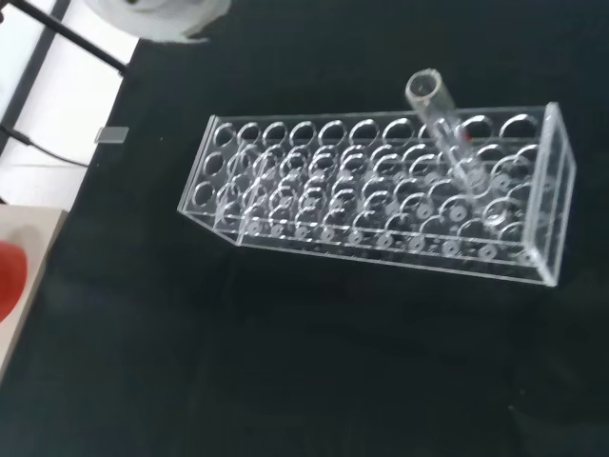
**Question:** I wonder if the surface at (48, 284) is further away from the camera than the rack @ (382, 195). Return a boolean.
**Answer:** True

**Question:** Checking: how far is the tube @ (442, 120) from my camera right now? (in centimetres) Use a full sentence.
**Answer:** Measured from the camera, the tube @ (442, 120) is 27.2 cm away.

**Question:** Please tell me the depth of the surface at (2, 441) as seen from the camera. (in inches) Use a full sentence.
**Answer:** The surface at (2, 441) sits 20.8 in from the camera.

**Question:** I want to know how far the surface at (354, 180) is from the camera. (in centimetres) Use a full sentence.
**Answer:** From the lens, the surface at (354, 180) is about 39.9 cm away.

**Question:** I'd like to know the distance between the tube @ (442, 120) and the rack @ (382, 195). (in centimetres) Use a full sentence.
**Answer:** distance from the tube @ (442, 120) to the rack @ (382, 195) is roughly 12.4 cm

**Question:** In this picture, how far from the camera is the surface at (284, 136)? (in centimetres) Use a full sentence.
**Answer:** In this image, the depth of the surface at (284, 136) is roughly 41.4 cm.

